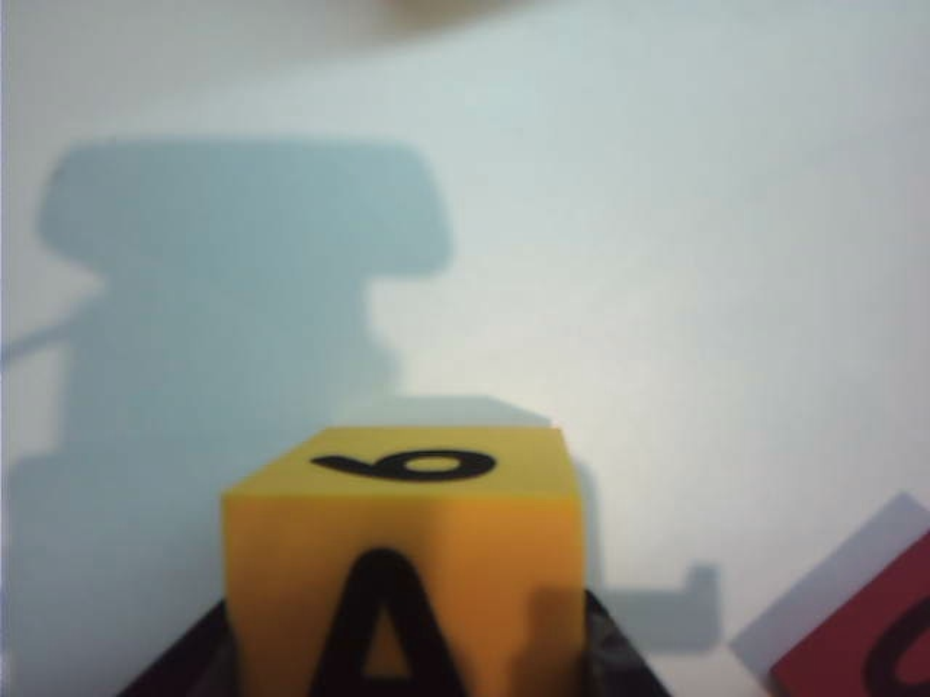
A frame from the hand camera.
- Based on the wrist camera, what up or down move of the end effector aligns it with the block at (409,559), in millimetres? Answer in JSON. Use signs: + is up.
- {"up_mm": 13}
